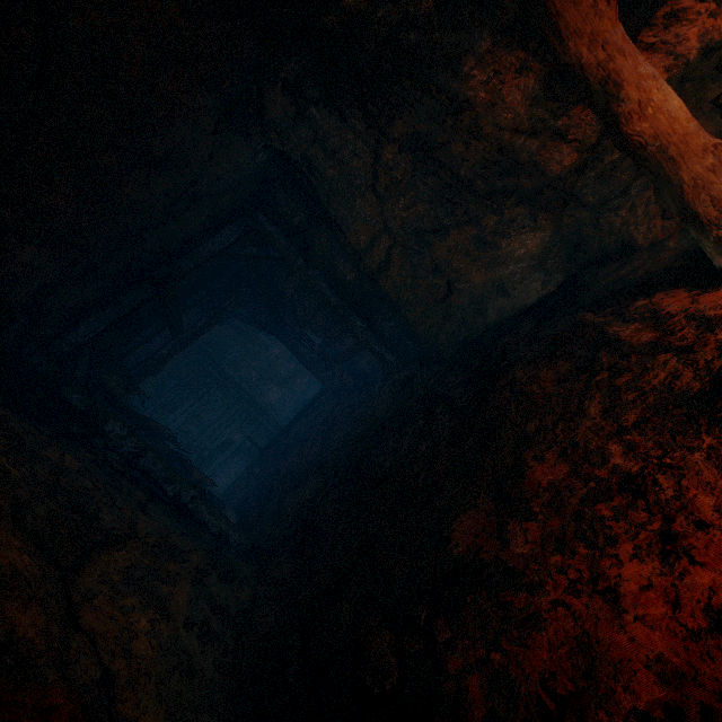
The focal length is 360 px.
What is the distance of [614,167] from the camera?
11.2 ft

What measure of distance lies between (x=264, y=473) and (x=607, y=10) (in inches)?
423

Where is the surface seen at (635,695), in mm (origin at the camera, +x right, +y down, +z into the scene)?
(986, 1201, 1296)

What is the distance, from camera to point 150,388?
13180 mm

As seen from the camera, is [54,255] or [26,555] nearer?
[26,555]

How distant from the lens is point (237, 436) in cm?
1388

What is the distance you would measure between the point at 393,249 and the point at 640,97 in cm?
363

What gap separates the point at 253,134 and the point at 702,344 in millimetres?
5673

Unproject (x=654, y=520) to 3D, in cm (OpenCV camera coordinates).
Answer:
(141, 77, 173)

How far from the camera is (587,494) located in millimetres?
2051

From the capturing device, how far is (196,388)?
1332cm

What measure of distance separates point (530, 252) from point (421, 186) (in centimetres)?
166

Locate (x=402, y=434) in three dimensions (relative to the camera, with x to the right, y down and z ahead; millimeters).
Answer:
(528, 947, 4625)

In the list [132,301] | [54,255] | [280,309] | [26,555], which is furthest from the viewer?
[280,309]

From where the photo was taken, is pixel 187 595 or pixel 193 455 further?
pixel 193 455

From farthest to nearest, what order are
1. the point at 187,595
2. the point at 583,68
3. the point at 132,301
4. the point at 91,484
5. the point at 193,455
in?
the point at 193,455 > the point at 132,301 > the point at 91,484 > the point at 187,595 > the point at 583,68

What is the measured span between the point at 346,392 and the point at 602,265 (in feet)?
24.8

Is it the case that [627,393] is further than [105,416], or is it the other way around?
[105,416]

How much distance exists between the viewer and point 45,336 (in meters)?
5.26

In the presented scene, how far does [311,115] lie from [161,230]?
289 centimetres

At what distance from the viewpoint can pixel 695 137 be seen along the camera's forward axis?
91.8 inches

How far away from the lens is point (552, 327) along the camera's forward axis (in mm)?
3910

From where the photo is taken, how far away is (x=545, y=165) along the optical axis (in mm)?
3654
